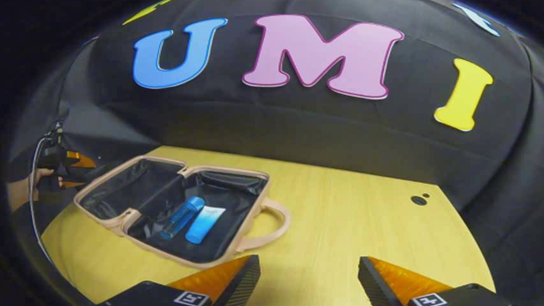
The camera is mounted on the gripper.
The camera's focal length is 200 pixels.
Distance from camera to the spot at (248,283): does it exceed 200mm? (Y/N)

N

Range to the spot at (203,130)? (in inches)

25.0in

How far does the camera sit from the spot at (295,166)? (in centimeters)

62.6cm

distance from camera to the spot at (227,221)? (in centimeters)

37.1cm

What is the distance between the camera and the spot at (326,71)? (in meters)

0.416m

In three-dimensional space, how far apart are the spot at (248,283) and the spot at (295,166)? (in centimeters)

53.6cm

